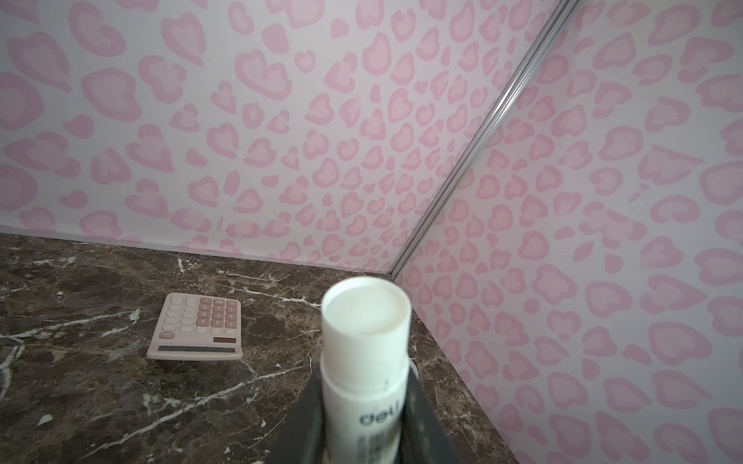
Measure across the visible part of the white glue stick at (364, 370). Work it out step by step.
Real size: about 2.3 cm
Endpoints: (321, 369), (408, 371)
Size in the image = sqrt((408 - 321)^2 + (371 - 369)^2) = 87 px
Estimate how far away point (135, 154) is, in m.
0.46
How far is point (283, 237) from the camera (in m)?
0.69
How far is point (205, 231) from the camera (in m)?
0.58
